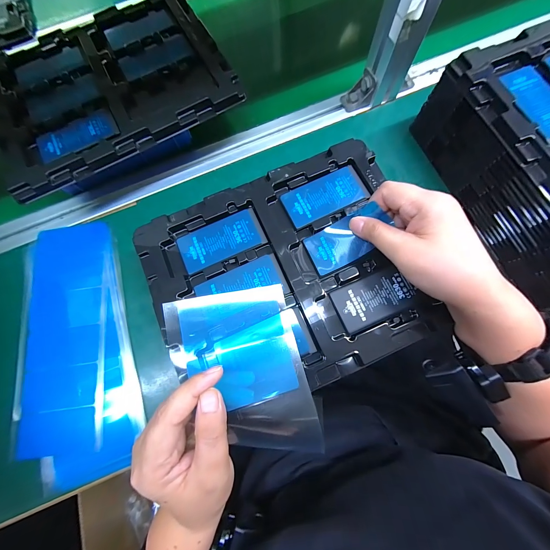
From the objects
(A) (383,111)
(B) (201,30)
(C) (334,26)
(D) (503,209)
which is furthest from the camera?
(C) (334,26)

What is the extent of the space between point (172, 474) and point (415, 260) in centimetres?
22.3

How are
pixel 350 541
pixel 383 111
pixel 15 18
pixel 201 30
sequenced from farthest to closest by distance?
pixel 15 18, pixel 383 111, pixel 201 30, pixel 350 541

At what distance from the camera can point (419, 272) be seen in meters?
0.188

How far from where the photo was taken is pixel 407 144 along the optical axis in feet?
1.115

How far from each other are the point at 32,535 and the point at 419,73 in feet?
3.616

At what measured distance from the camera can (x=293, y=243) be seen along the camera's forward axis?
25.3cm

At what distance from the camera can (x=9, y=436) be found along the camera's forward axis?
26.7 cm

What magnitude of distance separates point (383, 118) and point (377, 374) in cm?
36.2

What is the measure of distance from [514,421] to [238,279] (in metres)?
0.277

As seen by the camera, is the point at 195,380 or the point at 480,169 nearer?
the point at 195,380

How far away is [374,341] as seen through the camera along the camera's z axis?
22.3cm

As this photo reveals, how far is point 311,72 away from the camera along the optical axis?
0.642m

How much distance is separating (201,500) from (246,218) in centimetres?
23.2

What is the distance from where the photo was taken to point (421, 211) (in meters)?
0.184

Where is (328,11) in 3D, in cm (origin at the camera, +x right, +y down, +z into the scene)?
(11.6, -57.7, 54.2)

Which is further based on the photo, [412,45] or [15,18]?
[15,18]

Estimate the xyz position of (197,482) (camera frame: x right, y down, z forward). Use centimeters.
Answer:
(-5.0, 13.5, 16.1)

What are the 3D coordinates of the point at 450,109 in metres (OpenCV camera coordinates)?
(0.198, -0.186, 0.279)

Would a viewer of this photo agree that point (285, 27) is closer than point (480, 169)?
No

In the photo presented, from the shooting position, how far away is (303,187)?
272 millimetres

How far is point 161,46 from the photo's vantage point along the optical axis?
313 millimetres

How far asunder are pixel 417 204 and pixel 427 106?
20.9 centimetres
